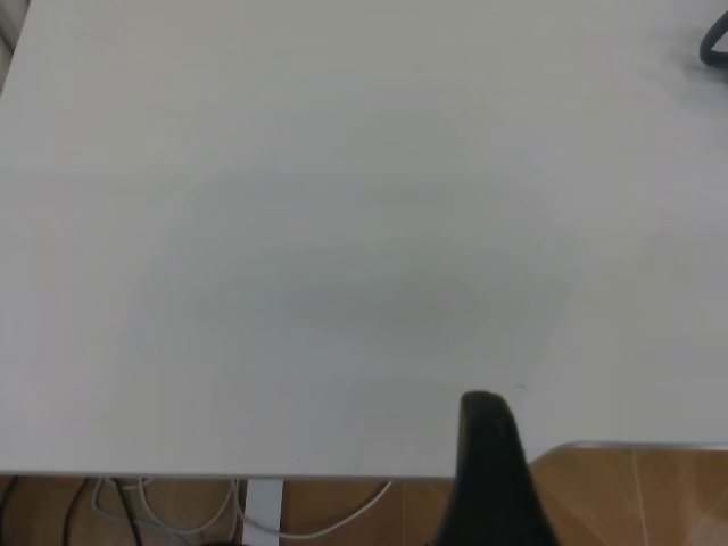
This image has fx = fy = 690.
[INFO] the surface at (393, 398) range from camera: 46.9 centimeters
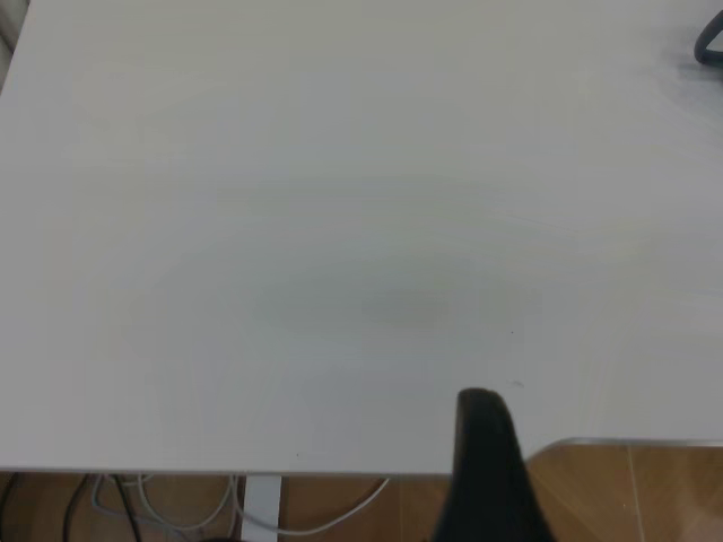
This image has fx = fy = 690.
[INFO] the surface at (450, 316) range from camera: 49.3 centimeters
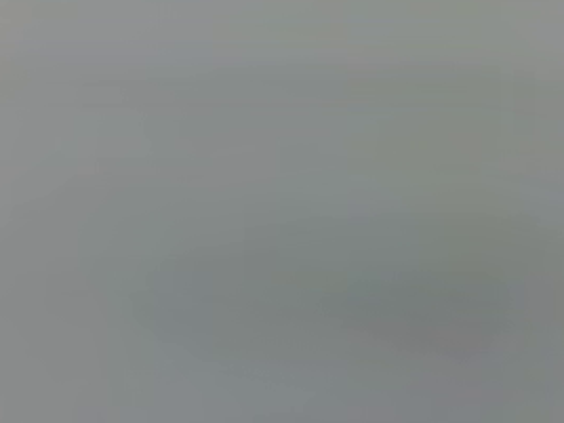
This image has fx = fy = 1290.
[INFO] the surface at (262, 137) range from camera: 53.2 centimeters
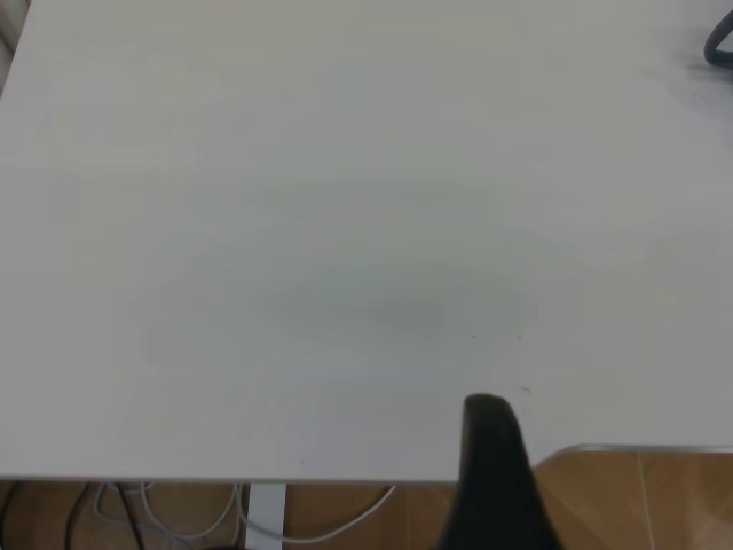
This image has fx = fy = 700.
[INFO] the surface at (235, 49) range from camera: 60.2 centimeters
